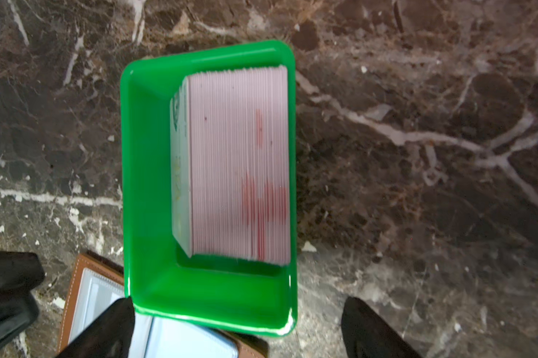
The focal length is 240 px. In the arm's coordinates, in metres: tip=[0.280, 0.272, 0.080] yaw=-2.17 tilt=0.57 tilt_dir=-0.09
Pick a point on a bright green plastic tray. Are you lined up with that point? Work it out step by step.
Bright green plastic tray: at (215, 291)
Spot straight below the gripper: (263, 259)
Offset right in the picture ≈ -0.025 m
Offset up in the picture ≈ -0.013 m
Picture right, in the arm's axes = (cos(yaw), sin(yaw)) = (cos(-2.17), sin(-2.17)) = (-0.564, -0.826)
Picture up, in the arm's axes = (-sin(yaw), cos(yaw)) = (0.826, -0.564)
Move = offset right × picture right + offset up × picture up = -0.025 × (-0.564, -0.826) + (-0.013) × (0.826, -0.564) = (0.003, 0.028) m
New position = tip + move = (0.280, 0.272) + (0.003, 0.028) = (0.283, 0.300) m
Distance to move = √(0.003² + 0.028²) = 0.028 m
Lined up (within 0.02 m)? 0.028 ≥ 0.02, so no
